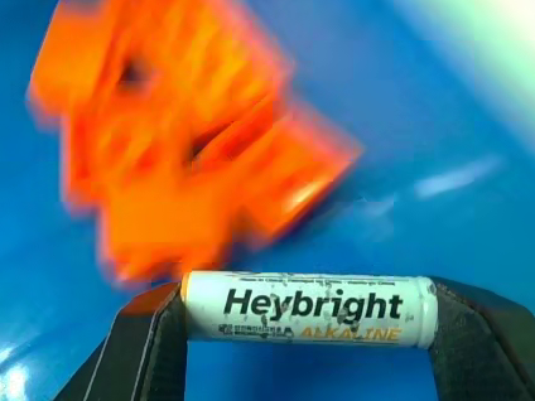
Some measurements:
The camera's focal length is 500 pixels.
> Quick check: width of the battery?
Maybe 1.3 cm.
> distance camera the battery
I'd say 9.4 cm.
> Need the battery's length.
It's about 4.7 cm long.
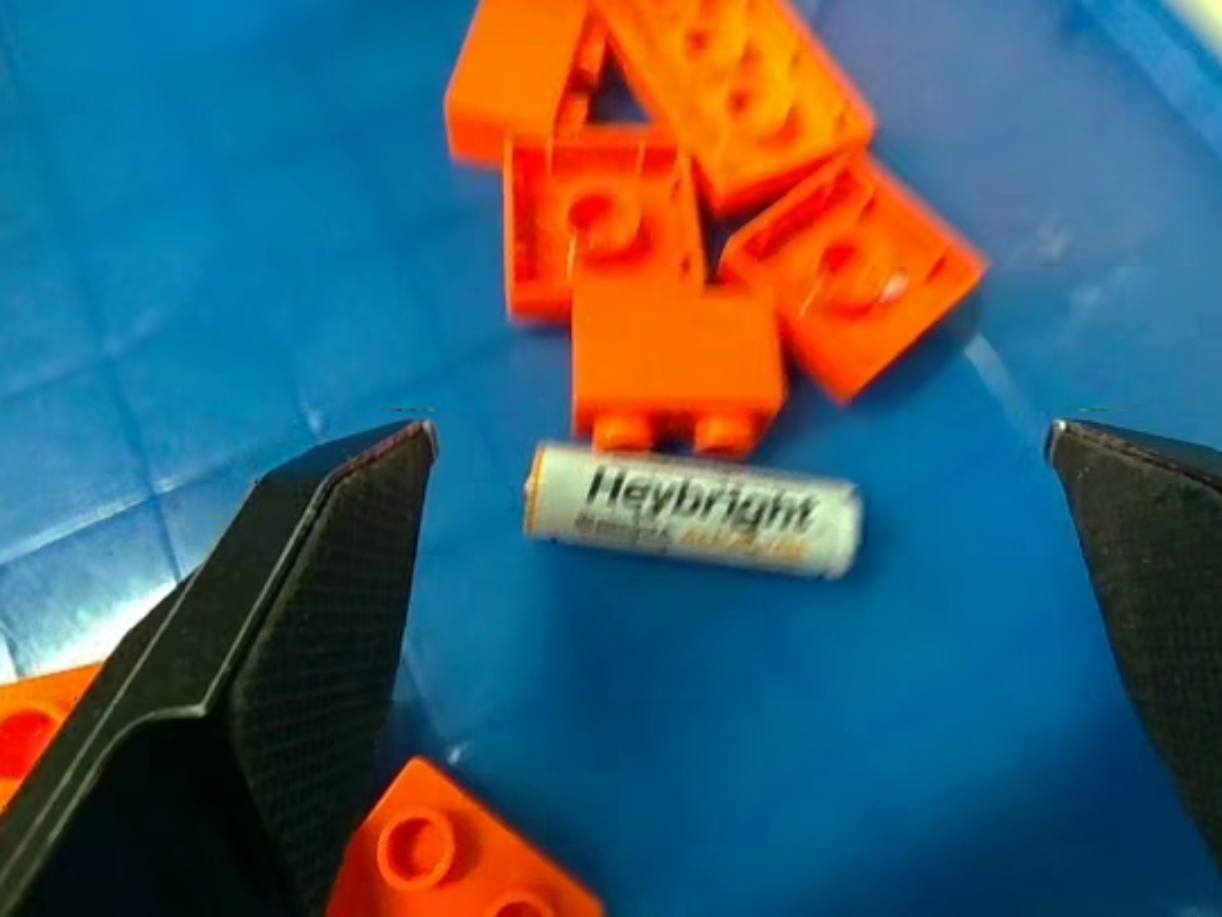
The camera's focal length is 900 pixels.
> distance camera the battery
I'd say 12.7 cm.
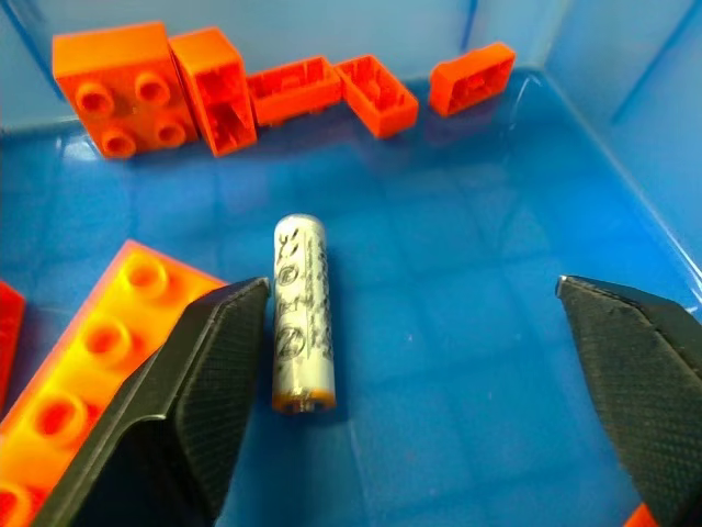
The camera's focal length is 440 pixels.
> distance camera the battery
I'd say 9.4 cm.
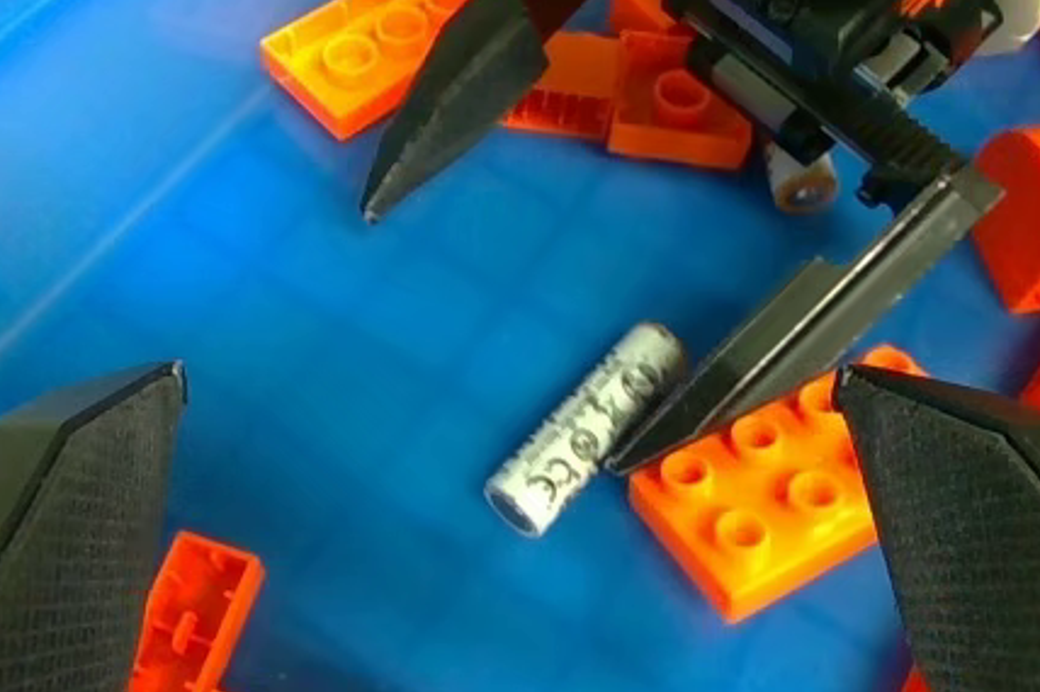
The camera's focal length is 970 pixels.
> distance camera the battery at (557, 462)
I'd say 17.6 cm.
